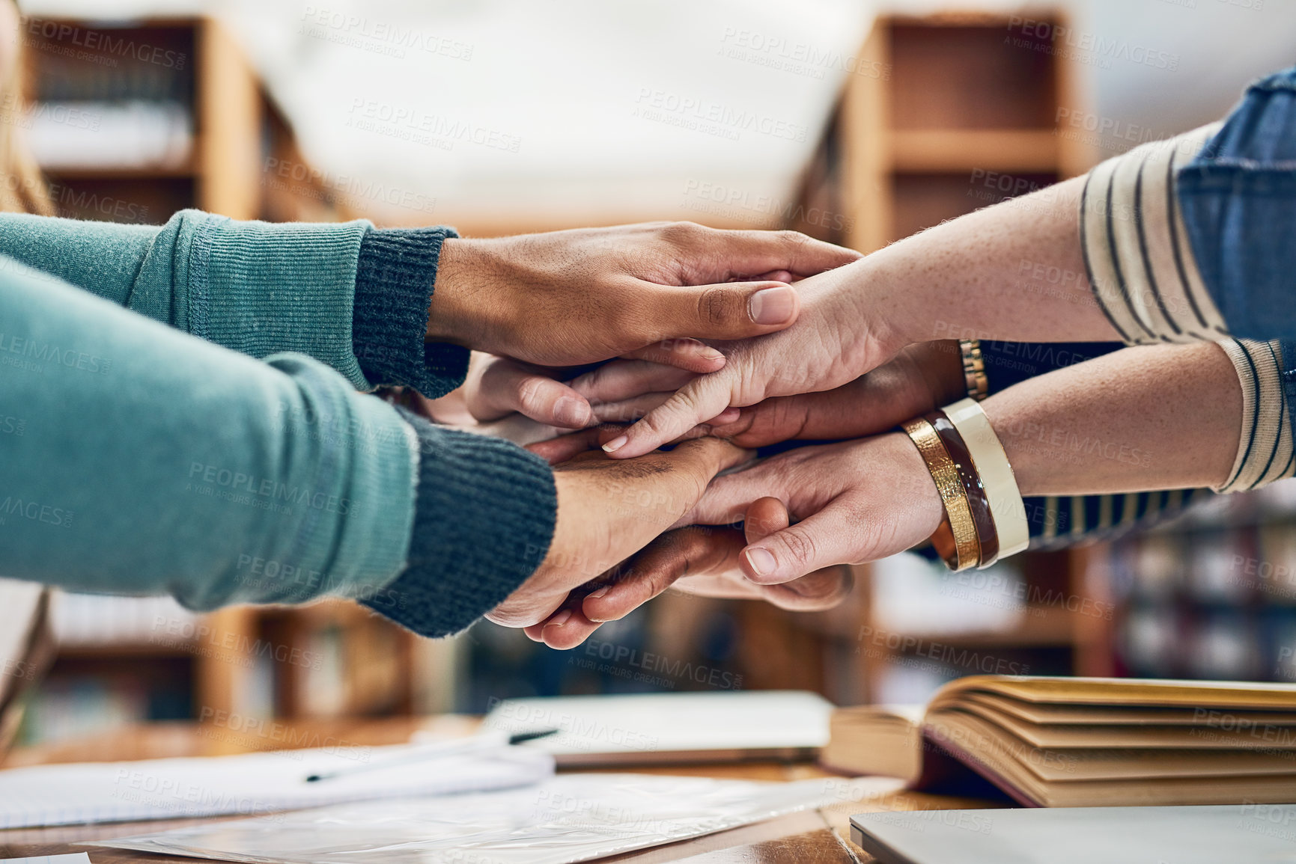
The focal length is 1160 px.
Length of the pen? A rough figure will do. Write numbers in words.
six inches
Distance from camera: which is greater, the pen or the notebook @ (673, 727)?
the notebook
